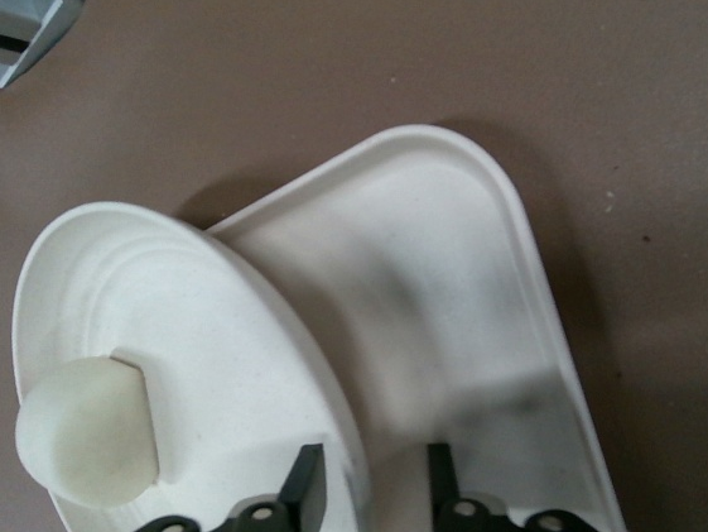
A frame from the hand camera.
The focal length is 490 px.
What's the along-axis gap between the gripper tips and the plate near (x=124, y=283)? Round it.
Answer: 0.05m.
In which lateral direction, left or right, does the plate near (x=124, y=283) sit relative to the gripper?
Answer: Left.
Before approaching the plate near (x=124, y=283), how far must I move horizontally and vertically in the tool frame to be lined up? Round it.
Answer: Left: 0.11m; up: 0.06m.
